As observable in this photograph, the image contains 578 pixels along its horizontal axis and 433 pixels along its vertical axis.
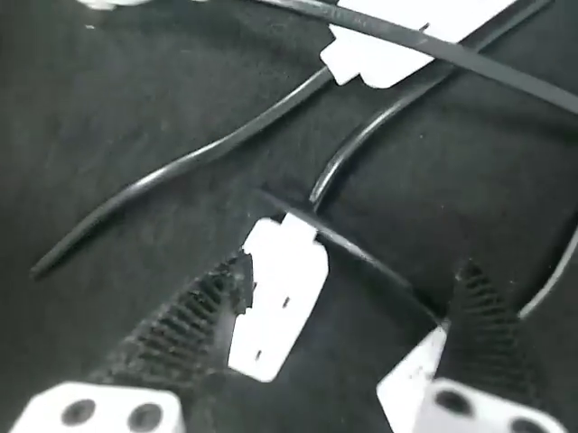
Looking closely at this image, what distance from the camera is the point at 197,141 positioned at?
14.5cm

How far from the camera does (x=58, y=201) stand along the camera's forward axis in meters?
0.150

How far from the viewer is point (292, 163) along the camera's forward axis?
14.7 cm

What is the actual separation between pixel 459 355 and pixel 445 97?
89mm

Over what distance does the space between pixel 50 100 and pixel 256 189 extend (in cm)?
7.7

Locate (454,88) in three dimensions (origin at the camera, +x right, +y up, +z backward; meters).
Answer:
(0.058, 0.041, -0.140)

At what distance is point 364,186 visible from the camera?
0.149 m

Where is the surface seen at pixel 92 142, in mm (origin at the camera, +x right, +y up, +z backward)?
(-67, 24, -145)

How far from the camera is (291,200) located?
0.150 meters

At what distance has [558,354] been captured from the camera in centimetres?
16.5

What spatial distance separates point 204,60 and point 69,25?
0.045 metres

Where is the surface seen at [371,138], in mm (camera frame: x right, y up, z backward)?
(31, 25, -144)

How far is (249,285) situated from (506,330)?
0.225 ft

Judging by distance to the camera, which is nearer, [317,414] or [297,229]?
[297,229]

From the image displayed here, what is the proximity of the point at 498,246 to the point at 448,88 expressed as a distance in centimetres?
6.2

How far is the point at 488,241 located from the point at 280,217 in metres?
0.078

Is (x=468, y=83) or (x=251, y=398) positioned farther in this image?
(x=251, y=398)

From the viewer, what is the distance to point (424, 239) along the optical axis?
0.504 feet

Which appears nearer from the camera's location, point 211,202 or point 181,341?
point 181,341

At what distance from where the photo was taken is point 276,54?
0.452 feet

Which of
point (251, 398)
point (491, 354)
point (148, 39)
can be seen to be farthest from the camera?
point (251, 398)

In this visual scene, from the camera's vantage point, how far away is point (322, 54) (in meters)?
0.133

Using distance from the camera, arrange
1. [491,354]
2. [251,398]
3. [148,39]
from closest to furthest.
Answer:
[491,354] → [148,39] → [251,398]
